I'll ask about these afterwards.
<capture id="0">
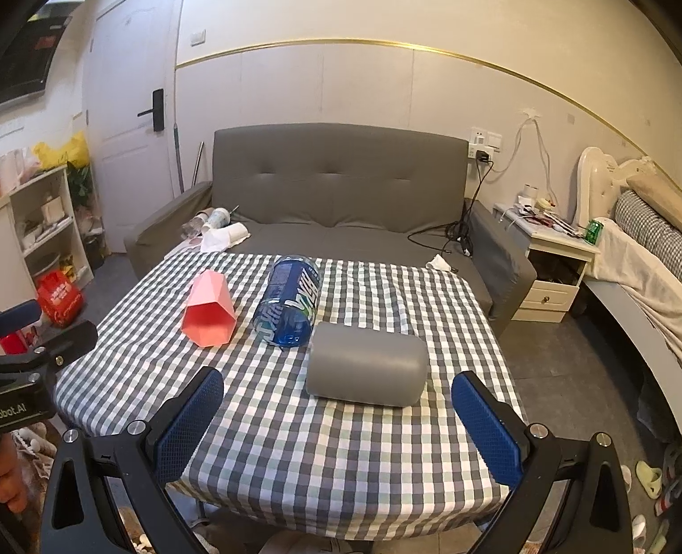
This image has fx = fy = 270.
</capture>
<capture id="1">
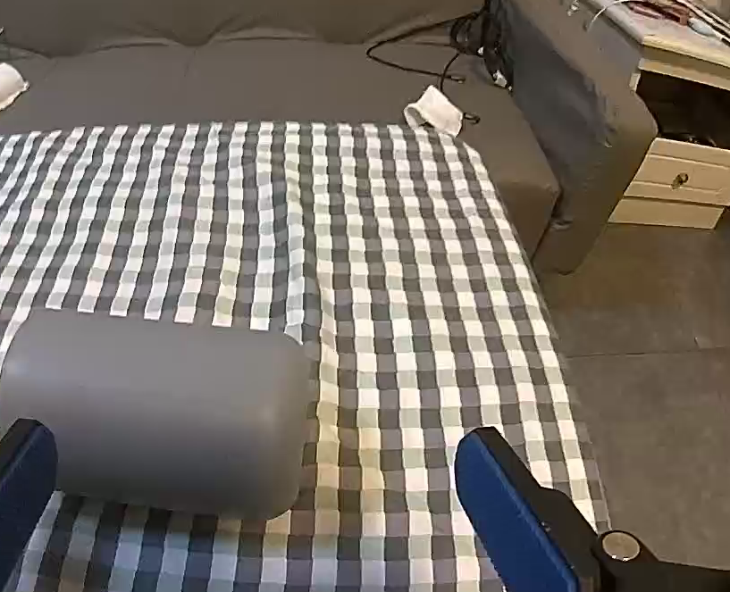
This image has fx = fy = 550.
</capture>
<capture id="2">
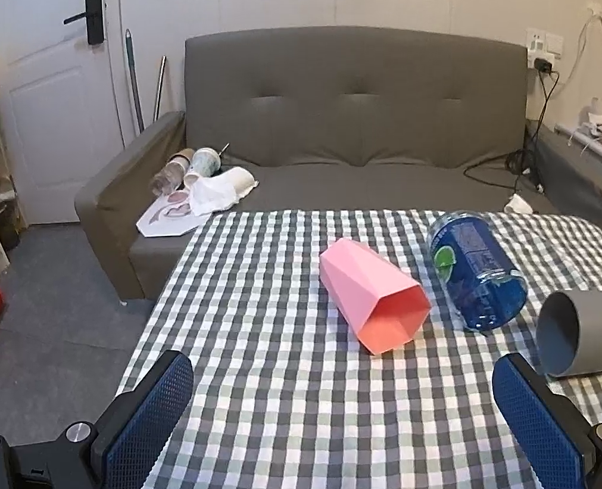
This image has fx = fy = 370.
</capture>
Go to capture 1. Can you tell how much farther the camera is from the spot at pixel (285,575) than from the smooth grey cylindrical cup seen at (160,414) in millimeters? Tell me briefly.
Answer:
29 millimetres farther.
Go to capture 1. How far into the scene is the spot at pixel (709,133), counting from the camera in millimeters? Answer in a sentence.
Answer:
That's 1127 millimetres.
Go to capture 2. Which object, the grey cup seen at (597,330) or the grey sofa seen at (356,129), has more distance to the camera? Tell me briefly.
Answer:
The grey sofa, I'd say.
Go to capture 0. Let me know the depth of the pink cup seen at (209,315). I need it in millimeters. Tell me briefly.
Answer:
About 283 millimetres from the camera.
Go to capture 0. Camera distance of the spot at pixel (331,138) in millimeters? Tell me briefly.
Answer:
Roughly 1051 millimetres from the viewpoint.
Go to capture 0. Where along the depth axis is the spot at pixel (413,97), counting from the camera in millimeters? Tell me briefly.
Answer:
Looks like 1003 millimetres.
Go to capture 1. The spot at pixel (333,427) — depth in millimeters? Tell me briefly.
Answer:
Roughly 231 millimetres.
